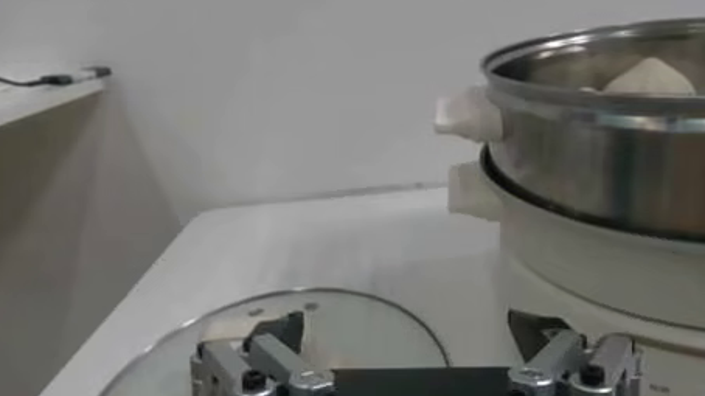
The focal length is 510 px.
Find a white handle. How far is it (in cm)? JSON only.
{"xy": [466, 115], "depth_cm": 33.8}
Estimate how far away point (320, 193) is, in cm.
75.0
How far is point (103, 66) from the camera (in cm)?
68.9
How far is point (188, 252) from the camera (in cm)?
63.6
